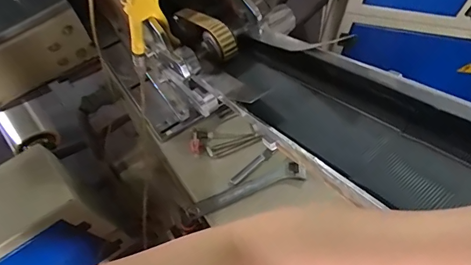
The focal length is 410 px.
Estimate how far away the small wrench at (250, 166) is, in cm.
84.8
